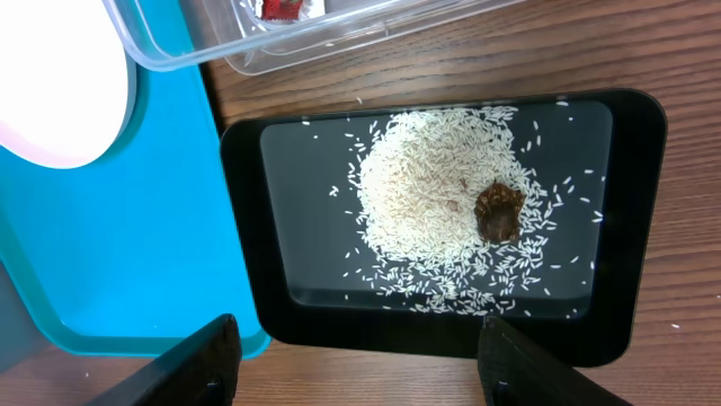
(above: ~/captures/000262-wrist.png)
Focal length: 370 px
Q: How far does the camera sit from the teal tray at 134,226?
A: 348 mm
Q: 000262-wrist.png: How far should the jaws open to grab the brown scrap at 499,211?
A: 29 mm
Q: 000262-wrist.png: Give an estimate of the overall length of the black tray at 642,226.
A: 274 mm
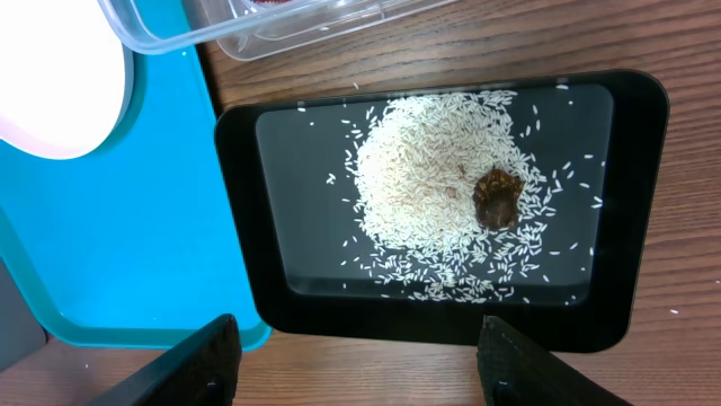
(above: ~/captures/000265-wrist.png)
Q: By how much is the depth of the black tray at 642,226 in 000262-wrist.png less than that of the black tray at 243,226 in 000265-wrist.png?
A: 72 mm
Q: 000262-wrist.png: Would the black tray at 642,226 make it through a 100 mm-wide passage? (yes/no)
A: no
